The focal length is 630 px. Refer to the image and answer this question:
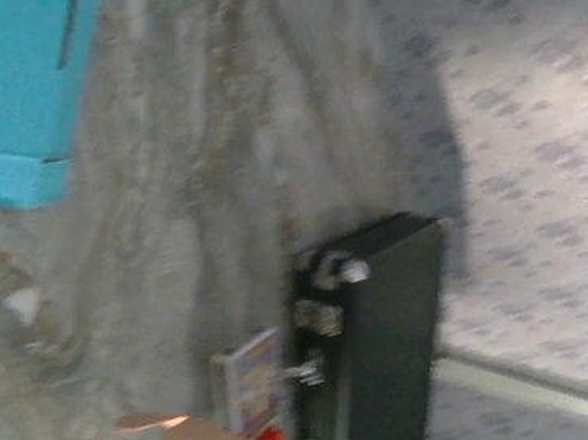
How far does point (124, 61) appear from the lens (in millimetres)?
376

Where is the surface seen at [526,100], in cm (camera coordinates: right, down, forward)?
(23.0, -11.8, 61.7)

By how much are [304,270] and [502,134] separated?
0.893ft

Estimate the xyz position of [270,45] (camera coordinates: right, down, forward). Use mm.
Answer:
(-17, -131, 484)

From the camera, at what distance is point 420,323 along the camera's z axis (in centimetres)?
65.9

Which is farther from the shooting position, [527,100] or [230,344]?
[527,100]

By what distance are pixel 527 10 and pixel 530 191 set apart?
0.216 metres

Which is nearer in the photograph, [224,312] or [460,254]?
[224,312]

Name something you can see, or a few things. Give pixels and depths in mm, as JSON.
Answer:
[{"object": "black case", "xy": [375, 346], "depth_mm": 579}]

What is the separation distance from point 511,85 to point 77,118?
42.8 centimetres

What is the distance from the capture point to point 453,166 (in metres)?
0.725

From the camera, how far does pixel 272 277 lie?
1.761 feet

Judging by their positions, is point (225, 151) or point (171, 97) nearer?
point (171, 97)

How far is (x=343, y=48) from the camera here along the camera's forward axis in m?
0.570

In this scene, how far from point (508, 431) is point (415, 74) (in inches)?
21.92

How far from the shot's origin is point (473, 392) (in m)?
0.967

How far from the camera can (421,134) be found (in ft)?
2.347

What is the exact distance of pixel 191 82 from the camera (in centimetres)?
42.3
